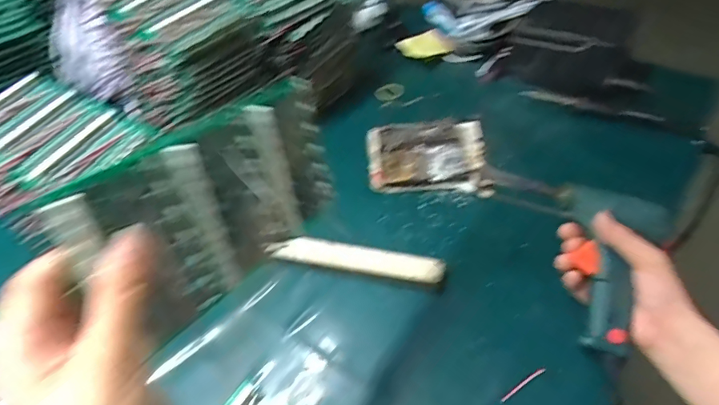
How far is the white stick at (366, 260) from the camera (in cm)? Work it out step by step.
Endpoints: (268, 245), (444, 275)
True size ≈ 19.4 cm
Apparent size = √((444 - 268)² + (275 - 245)²) = 179 px
Focal length ≈ 460 px
Depth = focal length · true size / apparent size = 460 · 19.4 / 179 = 49.9 cm
